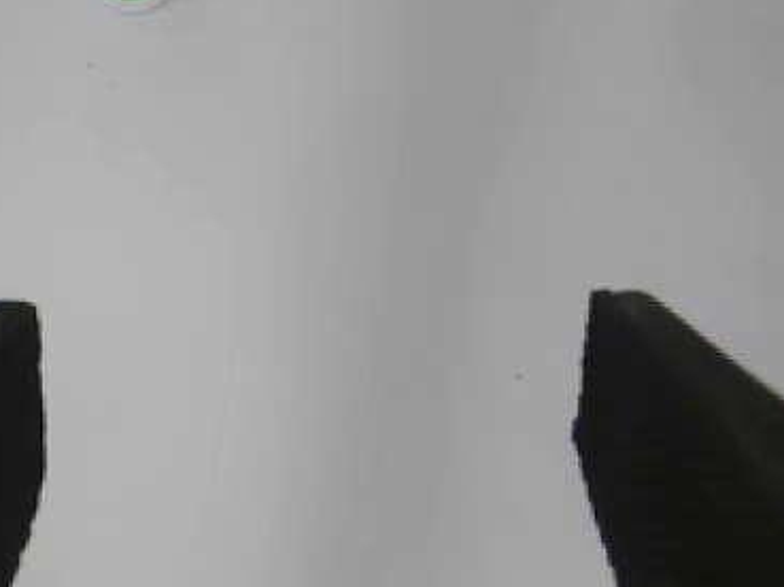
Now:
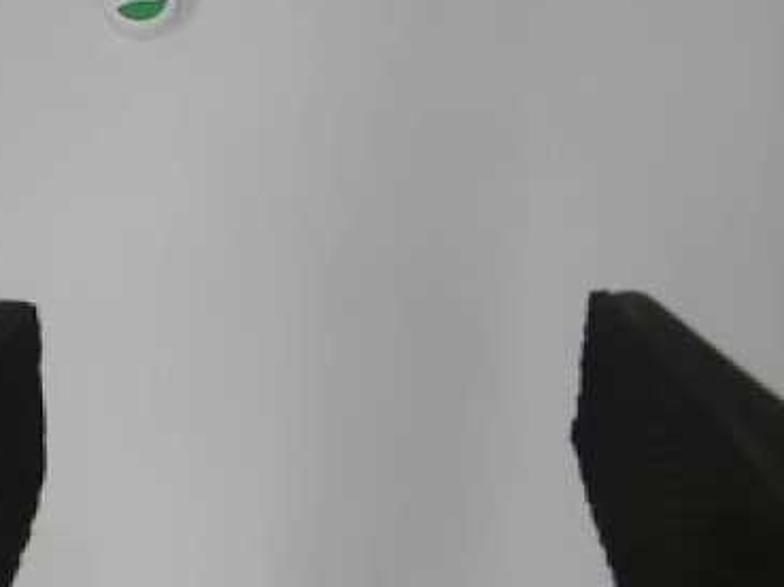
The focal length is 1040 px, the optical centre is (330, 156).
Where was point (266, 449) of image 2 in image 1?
[289, 542]
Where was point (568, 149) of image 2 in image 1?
[702, 178]
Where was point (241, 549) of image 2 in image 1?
out of view
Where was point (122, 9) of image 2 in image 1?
out of view
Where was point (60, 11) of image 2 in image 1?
out of view
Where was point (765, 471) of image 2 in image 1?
on the gripper
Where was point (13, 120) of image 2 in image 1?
out of view
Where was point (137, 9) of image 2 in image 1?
out of view
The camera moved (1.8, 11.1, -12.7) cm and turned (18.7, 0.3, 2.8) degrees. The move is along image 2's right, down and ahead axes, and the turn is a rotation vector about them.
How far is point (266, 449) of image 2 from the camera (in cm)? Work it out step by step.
In image 1: (289, 542)
Lens distortion: small
Without the rotation = (289, 542) rotated by (-18.7, -0.3, -2.8) degrees = (307, 1002)
Shift in y = 1002 - 449 = 553 px
Pixels from centre = 1002 - 156 = 846 px
Depth = (focal length · move down - pixels from centre · move ahead) / shift = (1040 · 11.1 - 846 · (-12.7)) / 553 = (11544 - (-10744.2)) / 553 = 22288.2 / 553 = 40.3 cm
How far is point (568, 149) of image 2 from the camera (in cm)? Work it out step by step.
In image 1: (702, 178)
Lens distortion: small
Without the rotation = (702, 178) rotated by (-18.7, -0.3, -2.8) degrees = (727, 512)
Shift in y = 512 - 149 = 363 px
Pixels from centre = 512 - 156 = 356 px
Depth = (focal length · move down - pixels from centre · move ahead) / shift = (1040 · 11.1 - 356 · (-12.7)) / 363 = (11544 - (-4521.2)) / 363 = 16065.2 / 363 = 44.3 cm
